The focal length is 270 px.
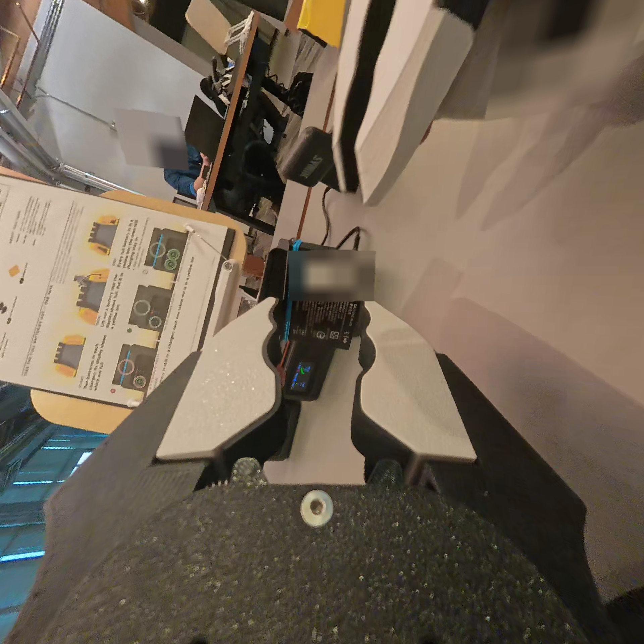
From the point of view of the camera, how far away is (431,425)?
6.9 cm

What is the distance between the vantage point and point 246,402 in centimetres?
7.4

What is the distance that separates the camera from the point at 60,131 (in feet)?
11.393

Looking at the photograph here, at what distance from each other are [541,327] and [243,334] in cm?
14.4

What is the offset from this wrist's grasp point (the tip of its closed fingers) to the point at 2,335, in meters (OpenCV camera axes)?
(-0.443, 0.028, 0.232)

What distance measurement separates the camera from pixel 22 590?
3.441 metres

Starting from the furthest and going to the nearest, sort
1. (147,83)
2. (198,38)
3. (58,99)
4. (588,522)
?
(198,38), (147,83), (58,99), (588,522)

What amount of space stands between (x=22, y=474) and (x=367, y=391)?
7323 millimetres

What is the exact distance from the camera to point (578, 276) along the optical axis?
5.03 inches

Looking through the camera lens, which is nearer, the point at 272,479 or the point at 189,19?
the point at 272,479

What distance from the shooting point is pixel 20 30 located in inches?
111.36

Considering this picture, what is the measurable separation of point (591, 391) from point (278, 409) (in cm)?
13.4

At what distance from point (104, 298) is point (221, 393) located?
1.386 ft

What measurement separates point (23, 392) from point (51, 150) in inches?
144.80

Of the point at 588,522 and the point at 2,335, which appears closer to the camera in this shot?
the point at 588,522

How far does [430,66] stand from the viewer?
7.7 centimetres

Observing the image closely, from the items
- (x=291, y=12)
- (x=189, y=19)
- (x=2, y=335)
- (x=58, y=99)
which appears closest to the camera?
(x=2, y=335)

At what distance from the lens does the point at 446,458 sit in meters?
0.062

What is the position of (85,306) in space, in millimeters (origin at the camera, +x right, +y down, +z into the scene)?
(-336, -22, 383)

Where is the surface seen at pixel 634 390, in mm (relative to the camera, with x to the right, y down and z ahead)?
(121, 27, 105)

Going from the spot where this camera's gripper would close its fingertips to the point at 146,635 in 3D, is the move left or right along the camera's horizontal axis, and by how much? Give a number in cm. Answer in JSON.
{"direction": "left", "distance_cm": 2.2}

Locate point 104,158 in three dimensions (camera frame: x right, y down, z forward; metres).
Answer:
(-2.966, -2.238, 3.690)

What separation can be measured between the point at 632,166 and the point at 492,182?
66 millimetres

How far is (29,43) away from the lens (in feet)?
9.718

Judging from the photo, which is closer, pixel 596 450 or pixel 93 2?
pixel 596 450

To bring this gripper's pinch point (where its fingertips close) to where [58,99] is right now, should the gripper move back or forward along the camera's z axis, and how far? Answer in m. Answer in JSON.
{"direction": "forward", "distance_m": 3.292}

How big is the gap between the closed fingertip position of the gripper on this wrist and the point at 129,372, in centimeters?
37.0
